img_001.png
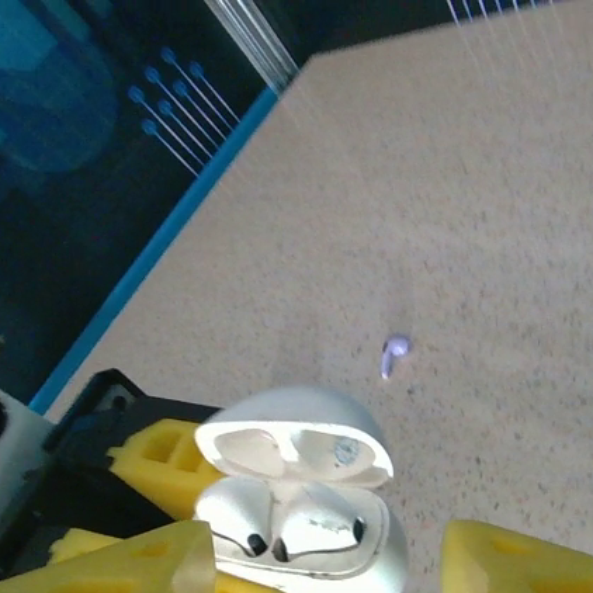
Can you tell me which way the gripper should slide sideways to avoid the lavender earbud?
left
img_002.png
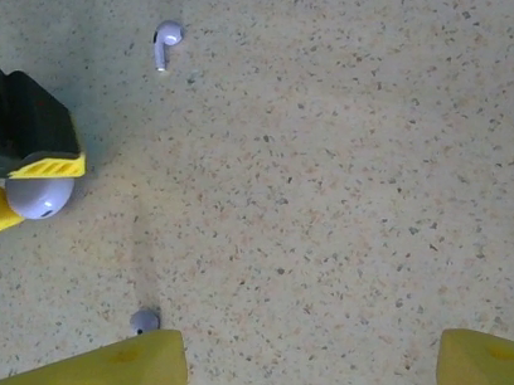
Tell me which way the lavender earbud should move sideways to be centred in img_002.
right
